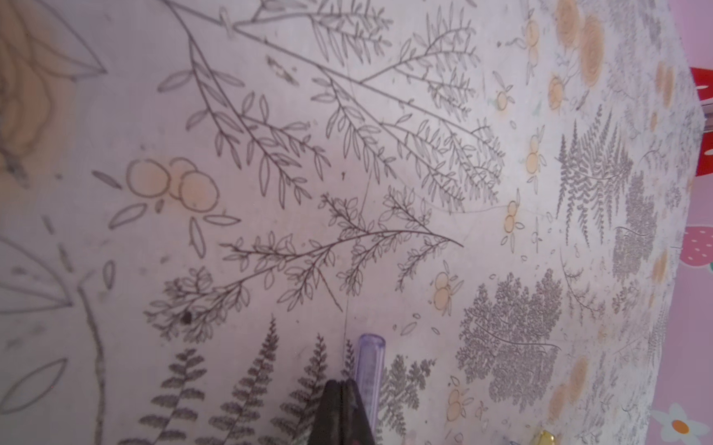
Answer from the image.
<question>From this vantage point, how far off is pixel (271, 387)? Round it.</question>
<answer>In camera coordinates, pixel (271, 387) has a depth of 8 centimeters.</answer>
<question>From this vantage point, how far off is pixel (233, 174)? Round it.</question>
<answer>In camera coordinates, pixel (233, 174) has a depth of 7 centimeters.</answer>
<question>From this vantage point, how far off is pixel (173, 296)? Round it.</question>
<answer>In camera coordinates, pixel (173, 296) has a depth of 6 centimeters.</answer>
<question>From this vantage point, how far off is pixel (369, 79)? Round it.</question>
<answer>In camera coordinates, pixel (369, 79) has a depth of 9 centimeters.</answer>
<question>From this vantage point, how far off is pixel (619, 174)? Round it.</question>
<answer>In camera coordinates, pixel (619, 174) has a depth of 25 centimeters.</answer>
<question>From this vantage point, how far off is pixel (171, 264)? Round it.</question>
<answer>In camera coordinates, pixel (171, 264) has a depth of 6 centimeters.</answer>
